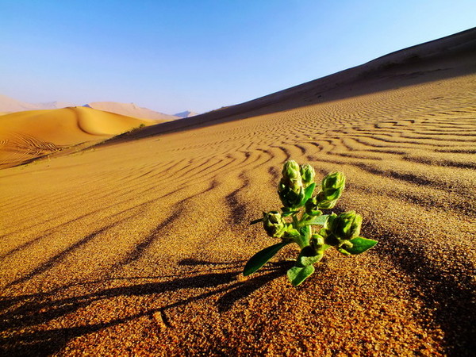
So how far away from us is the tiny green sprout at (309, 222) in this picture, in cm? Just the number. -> 26.1
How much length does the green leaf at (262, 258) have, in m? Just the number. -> 0.045
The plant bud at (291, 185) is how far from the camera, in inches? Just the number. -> 9.6
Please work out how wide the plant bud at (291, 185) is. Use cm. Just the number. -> 2.0
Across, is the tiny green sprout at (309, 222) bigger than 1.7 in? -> yes
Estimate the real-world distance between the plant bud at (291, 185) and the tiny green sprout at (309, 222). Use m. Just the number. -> 0.043
